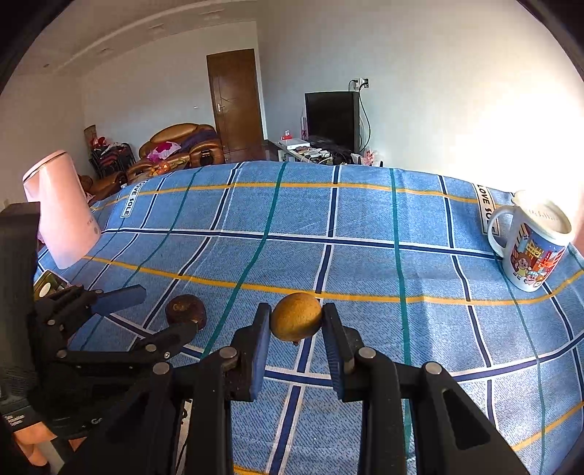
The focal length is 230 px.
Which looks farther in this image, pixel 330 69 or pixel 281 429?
pixel 330 69

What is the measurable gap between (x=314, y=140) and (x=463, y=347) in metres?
2.025

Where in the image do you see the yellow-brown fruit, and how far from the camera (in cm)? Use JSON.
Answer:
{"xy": [296, 315], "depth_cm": 10.5}

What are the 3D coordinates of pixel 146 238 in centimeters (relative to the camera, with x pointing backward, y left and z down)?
(-29.9, 23.3, -2.0)

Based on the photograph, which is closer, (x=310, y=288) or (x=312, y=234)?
(x=310, y=288)

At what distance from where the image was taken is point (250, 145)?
3975mm

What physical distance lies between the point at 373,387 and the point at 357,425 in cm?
8.7

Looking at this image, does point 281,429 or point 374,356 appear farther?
point 281,429

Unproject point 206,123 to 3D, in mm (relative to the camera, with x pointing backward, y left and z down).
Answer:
(-3369, 1601, -2328)

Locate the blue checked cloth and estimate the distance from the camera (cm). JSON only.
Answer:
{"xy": [365, 256], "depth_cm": 23.4}

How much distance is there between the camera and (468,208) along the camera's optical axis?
0.236 meters

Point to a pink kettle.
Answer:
(60, 208)

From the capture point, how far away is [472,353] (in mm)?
127

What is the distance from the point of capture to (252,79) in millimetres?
3206

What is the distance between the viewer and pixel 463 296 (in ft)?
0.570

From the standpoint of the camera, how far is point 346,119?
129.7 centimetres

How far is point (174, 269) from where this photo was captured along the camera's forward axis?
0.241 metres

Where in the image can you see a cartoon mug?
(531, 249)

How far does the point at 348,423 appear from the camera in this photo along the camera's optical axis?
0.110 m

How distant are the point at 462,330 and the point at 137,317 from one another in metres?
0.314

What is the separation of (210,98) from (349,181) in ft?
13.786
